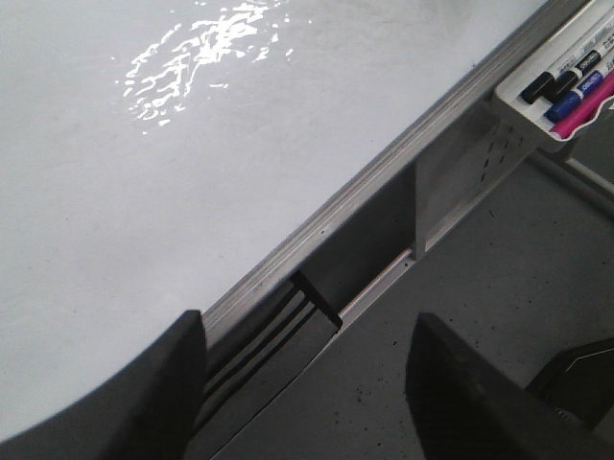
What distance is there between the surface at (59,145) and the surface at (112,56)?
49 mm.
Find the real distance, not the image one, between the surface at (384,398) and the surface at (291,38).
928 mm.
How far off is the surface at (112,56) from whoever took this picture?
228 mm.
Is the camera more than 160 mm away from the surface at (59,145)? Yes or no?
Yes.
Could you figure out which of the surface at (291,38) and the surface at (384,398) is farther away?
The surface at (384,398).
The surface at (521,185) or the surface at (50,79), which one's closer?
The surface at (50,79).
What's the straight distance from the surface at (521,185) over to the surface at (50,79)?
1127 mm.
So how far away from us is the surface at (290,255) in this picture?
289 mm.
